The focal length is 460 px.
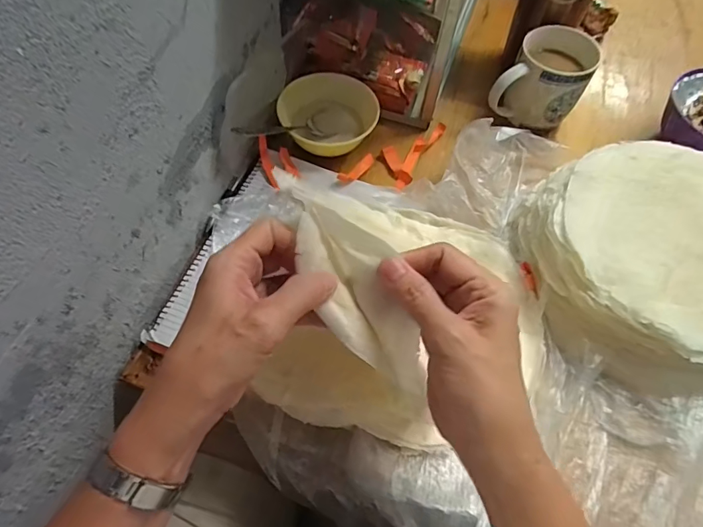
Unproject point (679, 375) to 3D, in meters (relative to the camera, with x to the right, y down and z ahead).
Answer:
(0.285, 0.097, 0.404)

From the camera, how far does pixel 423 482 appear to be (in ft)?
1.207

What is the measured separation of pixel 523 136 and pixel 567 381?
0.279 metres

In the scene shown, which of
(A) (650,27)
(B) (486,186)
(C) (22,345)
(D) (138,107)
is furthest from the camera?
(A) (650,27)

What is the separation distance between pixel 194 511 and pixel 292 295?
259mm

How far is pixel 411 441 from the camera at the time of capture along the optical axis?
15.13 inches

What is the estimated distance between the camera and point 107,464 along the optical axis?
0.264m

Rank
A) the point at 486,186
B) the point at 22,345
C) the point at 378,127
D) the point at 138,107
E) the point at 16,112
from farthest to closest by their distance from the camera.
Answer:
the point at 378,127 > the point at 486,186 > the point at 138,107 > the point at 22,345 > the point at 16,112

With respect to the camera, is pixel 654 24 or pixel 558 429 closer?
pixel 558 429

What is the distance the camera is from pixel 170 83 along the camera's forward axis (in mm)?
348

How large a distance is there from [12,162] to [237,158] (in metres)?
0.273

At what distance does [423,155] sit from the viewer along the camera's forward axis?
0.556 metres

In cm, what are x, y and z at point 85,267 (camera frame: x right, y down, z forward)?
(-19.0, 0.3, 32.2)

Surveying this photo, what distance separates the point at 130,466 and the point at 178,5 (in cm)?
31.1

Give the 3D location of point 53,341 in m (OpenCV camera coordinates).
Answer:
(-0.208, 0.054, 0.314)

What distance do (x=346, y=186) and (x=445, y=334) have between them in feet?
0.913

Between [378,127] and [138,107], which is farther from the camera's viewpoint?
[378,127]

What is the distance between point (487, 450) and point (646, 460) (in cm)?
22.3

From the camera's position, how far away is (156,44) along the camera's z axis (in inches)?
12.62

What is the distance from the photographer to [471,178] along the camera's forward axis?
49.7 centimetres

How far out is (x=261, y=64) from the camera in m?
0.480

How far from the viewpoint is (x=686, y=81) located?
55.5 cm

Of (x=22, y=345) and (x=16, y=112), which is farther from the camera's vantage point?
(x=22, y=345)
